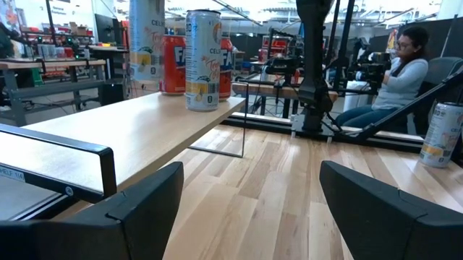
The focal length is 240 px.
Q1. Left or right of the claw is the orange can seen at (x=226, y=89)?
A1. left

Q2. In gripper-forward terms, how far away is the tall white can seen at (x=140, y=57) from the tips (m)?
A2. 0.309m

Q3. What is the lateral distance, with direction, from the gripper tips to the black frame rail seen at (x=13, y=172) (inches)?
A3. left by 7.5in

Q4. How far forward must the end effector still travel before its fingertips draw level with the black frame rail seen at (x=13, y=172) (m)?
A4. 0.070m

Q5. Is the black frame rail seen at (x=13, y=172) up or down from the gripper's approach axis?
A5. down

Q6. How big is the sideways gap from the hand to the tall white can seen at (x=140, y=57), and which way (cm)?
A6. left by 16.5cm

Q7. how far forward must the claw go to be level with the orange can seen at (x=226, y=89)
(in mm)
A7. 375mm

